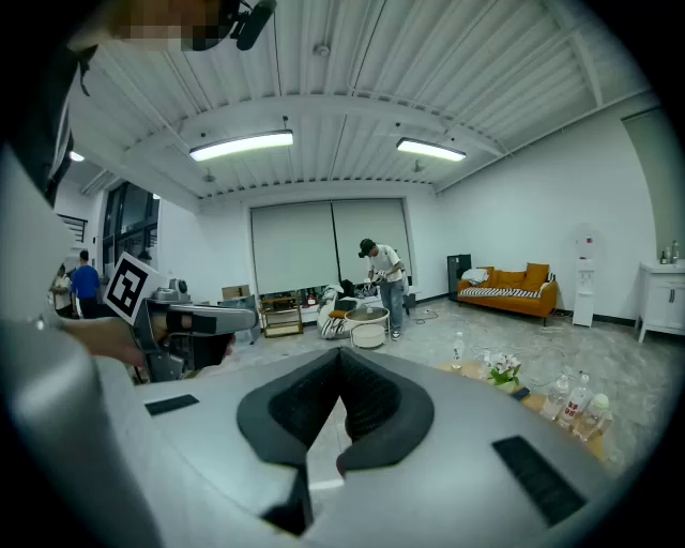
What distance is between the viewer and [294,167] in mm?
2438

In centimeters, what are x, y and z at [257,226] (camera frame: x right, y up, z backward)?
(-177.0, 89.6, -306.6)

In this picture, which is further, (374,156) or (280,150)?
(374,156)

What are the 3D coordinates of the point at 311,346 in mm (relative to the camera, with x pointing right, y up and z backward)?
(-463, -1148, -2264)

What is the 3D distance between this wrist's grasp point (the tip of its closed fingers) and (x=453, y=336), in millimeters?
2447

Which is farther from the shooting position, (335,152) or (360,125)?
(335,152)

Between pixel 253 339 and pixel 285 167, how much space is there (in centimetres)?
299.2

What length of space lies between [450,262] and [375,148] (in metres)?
2.819

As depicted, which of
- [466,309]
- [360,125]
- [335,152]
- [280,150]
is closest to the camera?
[360,125]

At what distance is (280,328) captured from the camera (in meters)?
2.704

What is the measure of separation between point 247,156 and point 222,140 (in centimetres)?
76.7

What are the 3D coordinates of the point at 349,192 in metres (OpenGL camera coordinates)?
(0.138, 1.648, -3.243)

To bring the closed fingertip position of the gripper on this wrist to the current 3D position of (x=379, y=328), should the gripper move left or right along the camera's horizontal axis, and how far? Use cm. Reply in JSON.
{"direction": "right", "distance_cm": 47.1}

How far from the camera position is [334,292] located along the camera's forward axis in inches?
125.82

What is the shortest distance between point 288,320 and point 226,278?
1.512m

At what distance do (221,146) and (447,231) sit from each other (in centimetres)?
464.2

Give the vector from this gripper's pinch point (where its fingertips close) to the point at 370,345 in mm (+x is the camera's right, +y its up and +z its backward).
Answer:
(367, -923, -1851)

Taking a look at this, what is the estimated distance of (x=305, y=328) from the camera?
3.050m

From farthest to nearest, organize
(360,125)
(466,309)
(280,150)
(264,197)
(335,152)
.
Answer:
(264,197) → (466,309) → (335,152) → (280,150) → (360,125)

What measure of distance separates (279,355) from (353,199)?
336.2cm

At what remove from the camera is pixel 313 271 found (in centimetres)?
333.5

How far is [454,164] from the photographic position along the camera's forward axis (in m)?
2.619

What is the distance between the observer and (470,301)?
252.1 centimetres

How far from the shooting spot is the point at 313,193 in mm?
3099

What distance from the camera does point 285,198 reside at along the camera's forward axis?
3.015 metres

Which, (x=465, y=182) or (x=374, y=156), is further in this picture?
(x=465, y=182)

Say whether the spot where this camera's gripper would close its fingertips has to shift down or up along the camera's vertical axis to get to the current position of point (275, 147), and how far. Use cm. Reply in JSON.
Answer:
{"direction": "up", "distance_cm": 175.1}
